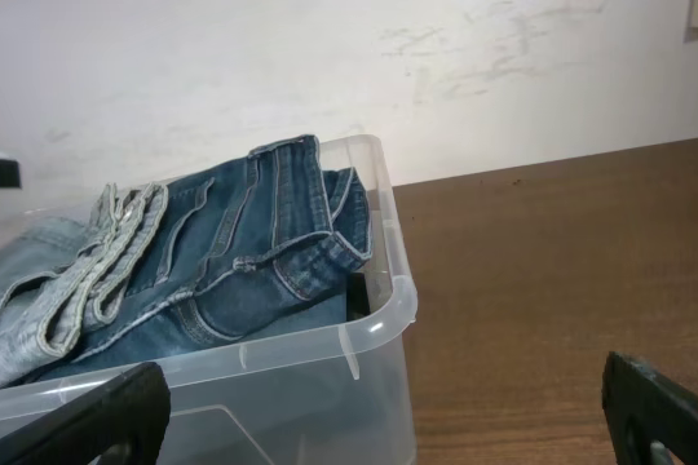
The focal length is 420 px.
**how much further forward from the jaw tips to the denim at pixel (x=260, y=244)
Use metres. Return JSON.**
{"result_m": 0.164}

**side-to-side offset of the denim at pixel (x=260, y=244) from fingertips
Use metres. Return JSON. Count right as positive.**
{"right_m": -0.068}

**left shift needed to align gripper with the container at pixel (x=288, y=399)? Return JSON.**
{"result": true}

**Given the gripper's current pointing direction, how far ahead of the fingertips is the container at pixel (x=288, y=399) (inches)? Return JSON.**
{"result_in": 3.6}

